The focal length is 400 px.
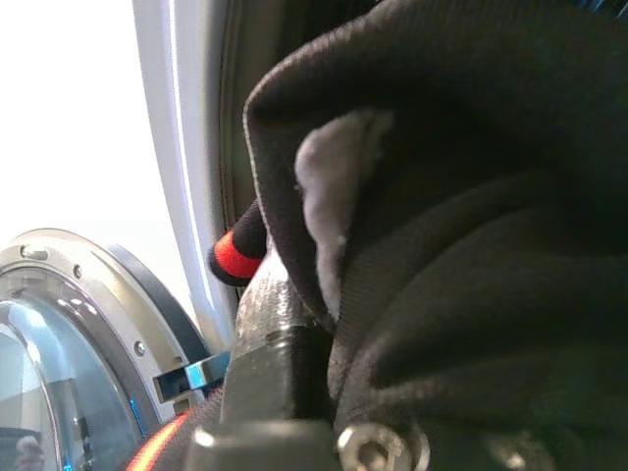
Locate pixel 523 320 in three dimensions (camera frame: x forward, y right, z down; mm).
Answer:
(65, 35, 15)

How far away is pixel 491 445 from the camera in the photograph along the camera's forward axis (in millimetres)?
61

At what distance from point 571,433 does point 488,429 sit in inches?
0.49

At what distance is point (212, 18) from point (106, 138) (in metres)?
0.141

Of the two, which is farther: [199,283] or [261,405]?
[199,283]

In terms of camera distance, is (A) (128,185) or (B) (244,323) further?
(A) (128,185)

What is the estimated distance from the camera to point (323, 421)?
75 mm

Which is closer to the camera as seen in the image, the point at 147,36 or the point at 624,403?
the point at 624,403

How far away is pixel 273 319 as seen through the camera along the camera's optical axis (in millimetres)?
69

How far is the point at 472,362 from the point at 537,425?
0.042 feet

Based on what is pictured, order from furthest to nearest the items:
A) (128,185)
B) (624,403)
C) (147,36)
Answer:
(128,185) → (147,36) → (624,403)

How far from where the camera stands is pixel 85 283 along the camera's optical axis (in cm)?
30.0

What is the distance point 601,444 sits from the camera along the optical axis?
0.199 feet

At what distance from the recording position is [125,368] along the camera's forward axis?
296mm

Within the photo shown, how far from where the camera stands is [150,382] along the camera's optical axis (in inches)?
10.82

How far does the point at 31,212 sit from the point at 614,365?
41.4 cm

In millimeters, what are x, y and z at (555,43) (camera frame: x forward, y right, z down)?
(64, 39, -30)

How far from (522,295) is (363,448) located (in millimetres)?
36

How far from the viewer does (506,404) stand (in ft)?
0.207

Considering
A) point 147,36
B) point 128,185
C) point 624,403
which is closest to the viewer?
point 624,403

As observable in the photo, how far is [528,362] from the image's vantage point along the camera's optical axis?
6.5cm

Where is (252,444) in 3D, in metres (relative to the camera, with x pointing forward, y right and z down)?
(0.062, -0.010, 0.034)
